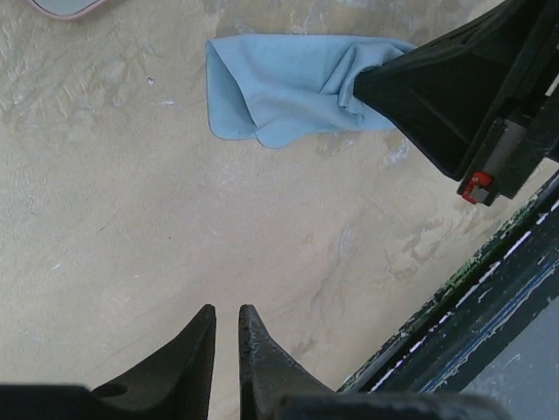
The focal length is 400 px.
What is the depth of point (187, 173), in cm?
22.1
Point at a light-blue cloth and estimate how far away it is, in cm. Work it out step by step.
Location: (278, 87)
Opposite edges: (308, 132), (310, 35)
Size in the image = sqrt((310 - 308)**2 + (132 - 35)**2) = 97 px
Physical size ~ 5.2 cm
Depth = focal length * physical size / size in the image = 400 * 5.2 / 97 = 21.4 cm
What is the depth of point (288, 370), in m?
0.086
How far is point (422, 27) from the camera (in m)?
0.241
